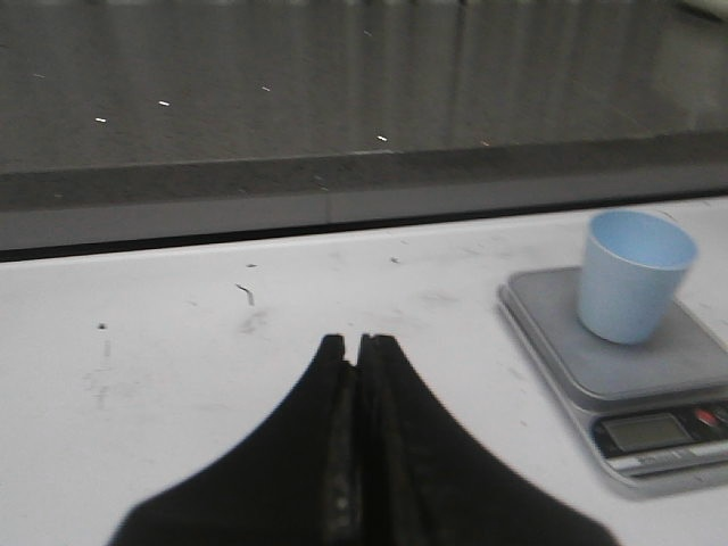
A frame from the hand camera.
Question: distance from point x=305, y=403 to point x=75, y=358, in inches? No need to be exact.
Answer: 17 in.

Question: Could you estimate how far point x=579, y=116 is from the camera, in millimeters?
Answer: 673 mm.

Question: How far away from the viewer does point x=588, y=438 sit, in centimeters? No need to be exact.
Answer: 39 cm.

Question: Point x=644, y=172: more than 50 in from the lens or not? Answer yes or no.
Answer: No.

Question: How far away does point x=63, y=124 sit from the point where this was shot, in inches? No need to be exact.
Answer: 23 in.

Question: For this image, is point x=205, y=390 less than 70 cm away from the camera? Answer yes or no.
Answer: Yes.

